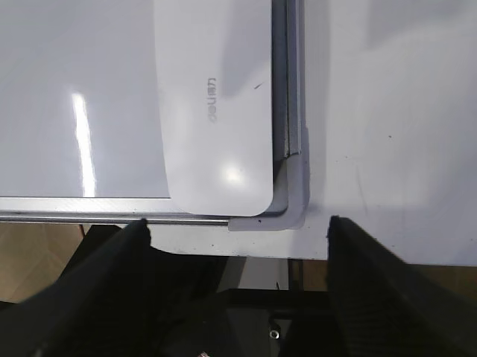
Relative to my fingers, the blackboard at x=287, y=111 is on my right.
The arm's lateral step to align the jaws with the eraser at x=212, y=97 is 1 centimetre left.
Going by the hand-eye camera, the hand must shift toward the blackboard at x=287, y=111 up.
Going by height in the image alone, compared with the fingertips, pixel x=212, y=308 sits lower.
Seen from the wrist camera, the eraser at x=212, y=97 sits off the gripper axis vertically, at 3 centimetres up.
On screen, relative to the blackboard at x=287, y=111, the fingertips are lower.
